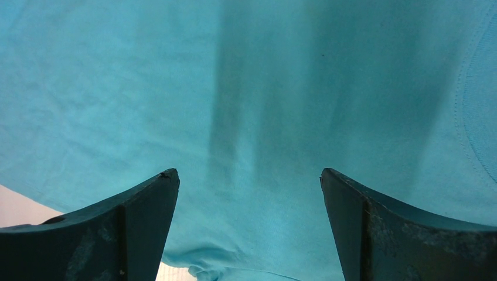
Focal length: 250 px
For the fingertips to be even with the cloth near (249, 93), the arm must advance 6.3 cm.
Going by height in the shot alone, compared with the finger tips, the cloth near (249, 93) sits higher.
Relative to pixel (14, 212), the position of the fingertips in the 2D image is higher.
